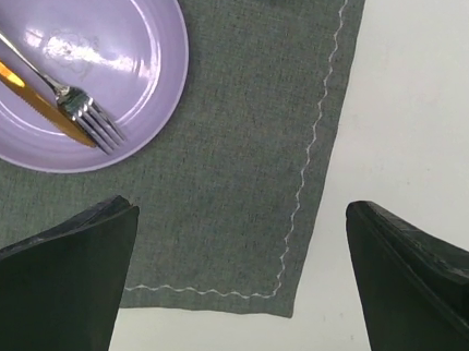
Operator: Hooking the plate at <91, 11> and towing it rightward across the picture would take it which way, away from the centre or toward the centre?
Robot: toward the centre
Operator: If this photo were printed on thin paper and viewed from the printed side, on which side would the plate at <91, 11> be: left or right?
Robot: left
